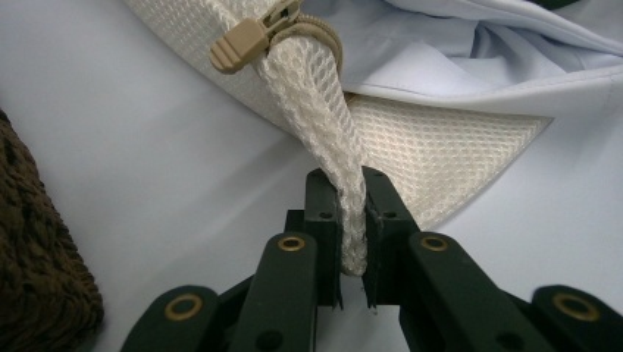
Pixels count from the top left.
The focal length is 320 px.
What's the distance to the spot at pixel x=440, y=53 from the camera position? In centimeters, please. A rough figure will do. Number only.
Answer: 14
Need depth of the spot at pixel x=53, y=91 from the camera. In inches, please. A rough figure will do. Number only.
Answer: 5
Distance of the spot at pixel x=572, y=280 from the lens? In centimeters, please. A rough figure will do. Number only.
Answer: 11
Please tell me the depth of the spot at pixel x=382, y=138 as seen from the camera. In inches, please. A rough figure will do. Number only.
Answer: 4
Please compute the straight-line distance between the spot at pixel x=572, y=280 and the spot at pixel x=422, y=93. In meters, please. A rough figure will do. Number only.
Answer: 0.08
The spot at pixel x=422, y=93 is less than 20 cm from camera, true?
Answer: Yep
